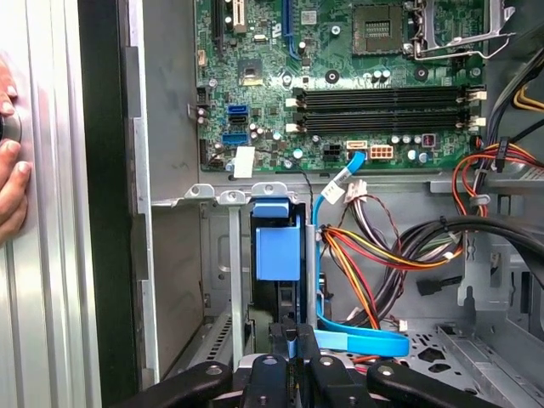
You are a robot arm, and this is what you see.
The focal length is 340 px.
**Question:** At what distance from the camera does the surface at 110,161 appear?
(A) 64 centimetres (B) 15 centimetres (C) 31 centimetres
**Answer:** (B)

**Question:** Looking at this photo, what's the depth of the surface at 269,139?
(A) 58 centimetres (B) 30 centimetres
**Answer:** (B)

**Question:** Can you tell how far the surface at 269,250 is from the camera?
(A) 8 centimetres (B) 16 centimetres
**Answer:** (B)

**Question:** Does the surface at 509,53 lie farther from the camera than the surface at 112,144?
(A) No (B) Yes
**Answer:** (B)

